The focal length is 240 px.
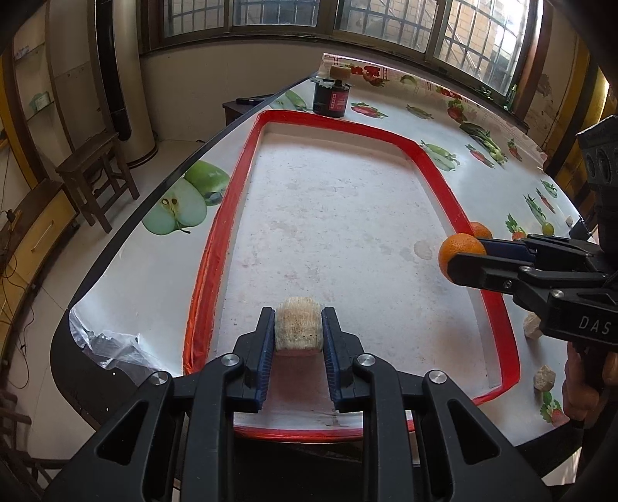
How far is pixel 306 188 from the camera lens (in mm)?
209

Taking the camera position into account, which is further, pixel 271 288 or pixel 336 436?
pixel 271 288

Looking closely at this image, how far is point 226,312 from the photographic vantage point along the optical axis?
0.136 meters

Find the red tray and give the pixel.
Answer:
(247, 162)

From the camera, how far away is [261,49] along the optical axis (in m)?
1.033

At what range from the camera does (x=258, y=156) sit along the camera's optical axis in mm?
231

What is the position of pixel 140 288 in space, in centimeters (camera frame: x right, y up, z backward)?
(-10.3, -2.3, -13.1)

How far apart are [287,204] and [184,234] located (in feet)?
0.282

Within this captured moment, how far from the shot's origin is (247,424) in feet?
0.317

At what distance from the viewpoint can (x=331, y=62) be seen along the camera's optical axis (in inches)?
17.17

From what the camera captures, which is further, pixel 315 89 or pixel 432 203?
pixel 315 89

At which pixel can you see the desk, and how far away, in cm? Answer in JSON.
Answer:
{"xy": [116, 278], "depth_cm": 12.5}

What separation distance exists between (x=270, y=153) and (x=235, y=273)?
14.6cm

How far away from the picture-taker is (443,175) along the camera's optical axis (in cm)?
28.0

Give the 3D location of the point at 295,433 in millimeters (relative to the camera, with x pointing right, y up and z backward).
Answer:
(-1, -86, -90)

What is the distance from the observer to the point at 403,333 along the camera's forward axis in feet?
0.460

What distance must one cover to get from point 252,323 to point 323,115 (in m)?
0.348

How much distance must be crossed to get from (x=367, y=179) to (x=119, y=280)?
239 millimetres

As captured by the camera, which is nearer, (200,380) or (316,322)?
(200,380)
